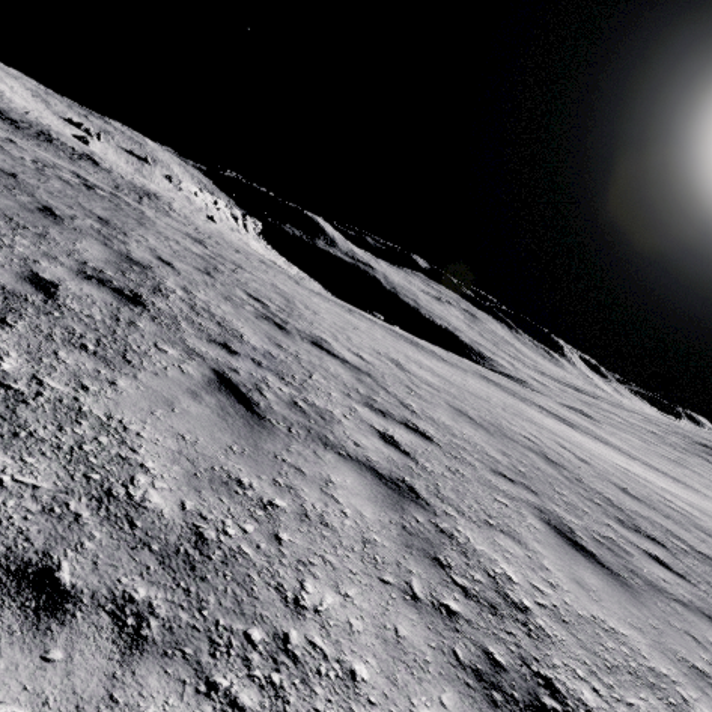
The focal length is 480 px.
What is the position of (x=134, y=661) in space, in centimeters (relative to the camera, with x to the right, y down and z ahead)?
(-83, 114, 197)

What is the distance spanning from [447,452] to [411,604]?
354cm

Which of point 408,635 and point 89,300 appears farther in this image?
point 89,300

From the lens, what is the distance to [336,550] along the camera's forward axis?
10.7 ft

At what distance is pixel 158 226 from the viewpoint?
13.4m

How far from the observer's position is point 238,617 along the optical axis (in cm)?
239

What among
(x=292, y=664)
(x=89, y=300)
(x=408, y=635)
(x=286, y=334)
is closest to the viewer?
(x=292, y=664)

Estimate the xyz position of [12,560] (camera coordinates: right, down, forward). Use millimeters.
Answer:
(-1403, 828, 2112)

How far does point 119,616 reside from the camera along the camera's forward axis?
2112 mm

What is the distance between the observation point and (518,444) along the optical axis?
9317 millimetres

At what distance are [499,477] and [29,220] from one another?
7609 mm

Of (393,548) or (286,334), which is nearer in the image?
(393,548)

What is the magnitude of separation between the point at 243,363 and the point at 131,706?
4169mm

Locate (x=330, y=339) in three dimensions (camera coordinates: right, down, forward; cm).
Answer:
(-51, -37, 997)

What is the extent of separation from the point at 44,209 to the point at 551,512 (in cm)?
906

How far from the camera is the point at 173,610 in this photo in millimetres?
2263

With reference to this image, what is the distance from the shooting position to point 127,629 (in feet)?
6.80

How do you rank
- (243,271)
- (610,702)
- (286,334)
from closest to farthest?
(610,702) < (286,334) < (243,271)

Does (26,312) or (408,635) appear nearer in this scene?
(408,635)

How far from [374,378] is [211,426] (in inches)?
188

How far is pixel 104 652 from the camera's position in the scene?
1.94 meters

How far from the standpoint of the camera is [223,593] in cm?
248

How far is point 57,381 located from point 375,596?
260 centimetres
